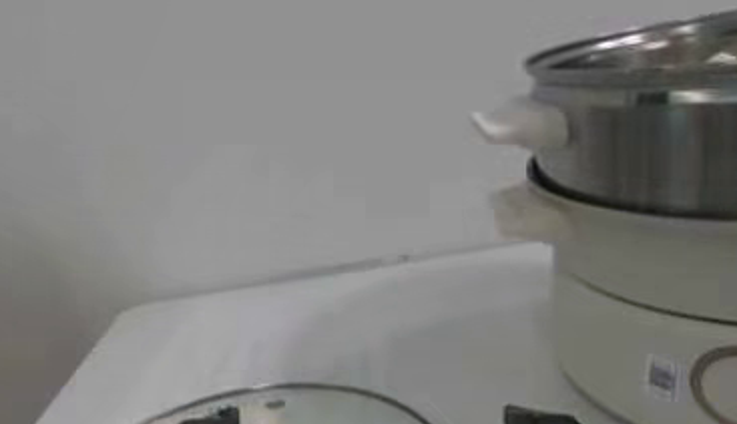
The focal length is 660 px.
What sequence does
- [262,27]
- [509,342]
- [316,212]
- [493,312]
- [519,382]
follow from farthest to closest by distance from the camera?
1. [316,212]
2. [262,27]
3. [493,312]
4. [509,342]
5. [519,382]

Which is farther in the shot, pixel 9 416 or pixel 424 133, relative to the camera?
pixel 9 416

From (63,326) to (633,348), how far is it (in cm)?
62.9

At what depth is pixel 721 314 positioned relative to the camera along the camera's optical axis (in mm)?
335

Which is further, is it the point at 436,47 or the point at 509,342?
the point at 436,47

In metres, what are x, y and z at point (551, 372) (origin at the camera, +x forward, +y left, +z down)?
(0.479, -0.133, 0.117)

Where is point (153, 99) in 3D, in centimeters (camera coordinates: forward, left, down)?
(68.0, 22.2, -11.5)

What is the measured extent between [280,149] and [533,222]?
0.354 metres

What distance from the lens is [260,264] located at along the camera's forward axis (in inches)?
28.92

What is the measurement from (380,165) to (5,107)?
395mm

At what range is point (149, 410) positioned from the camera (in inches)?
19.94

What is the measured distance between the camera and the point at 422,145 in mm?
706

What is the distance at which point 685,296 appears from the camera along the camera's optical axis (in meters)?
0.344

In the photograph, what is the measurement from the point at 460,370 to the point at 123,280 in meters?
0.421

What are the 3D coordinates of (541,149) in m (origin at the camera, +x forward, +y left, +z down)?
(0.399, -0.101, -0.036)

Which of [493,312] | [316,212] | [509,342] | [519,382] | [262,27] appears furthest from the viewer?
[316,212]

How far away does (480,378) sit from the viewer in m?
0.484

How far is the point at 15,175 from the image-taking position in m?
0.694

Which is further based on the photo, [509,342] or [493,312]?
[493,312]

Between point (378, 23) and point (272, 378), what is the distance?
36.3 cm

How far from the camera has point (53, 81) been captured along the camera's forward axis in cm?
67.0

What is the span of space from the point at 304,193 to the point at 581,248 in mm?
380

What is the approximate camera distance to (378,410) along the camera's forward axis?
17.99 inches
